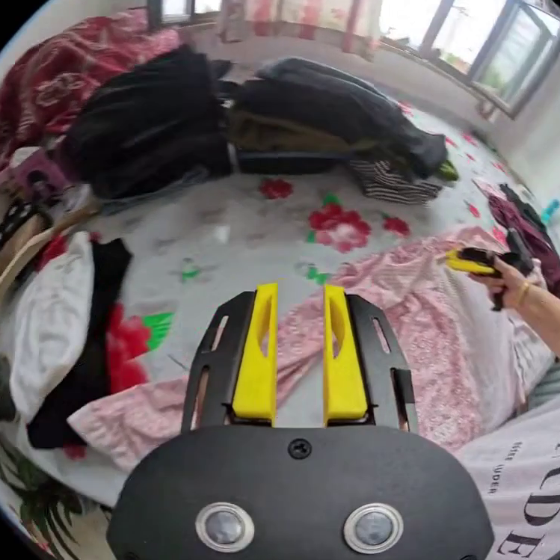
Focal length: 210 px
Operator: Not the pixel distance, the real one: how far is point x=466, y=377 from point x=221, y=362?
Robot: Looks like 499 millimetres.
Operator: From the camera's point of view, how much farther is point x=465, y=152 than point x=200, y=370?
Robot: The gap is 682 millimetres.
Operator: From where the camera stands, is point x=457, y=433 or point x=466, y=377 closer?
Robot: point x=457, y=433
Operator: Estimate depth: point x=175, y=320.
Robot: It's roughly 316 millimetres from the lens.
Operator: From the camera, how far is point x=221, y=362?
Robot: Depth: 76 millimetres.
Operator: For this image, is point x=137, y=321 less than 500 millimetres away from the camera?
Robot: Yes.
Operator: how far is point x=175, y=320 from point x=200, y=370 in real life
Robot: roughly 280 millimetres
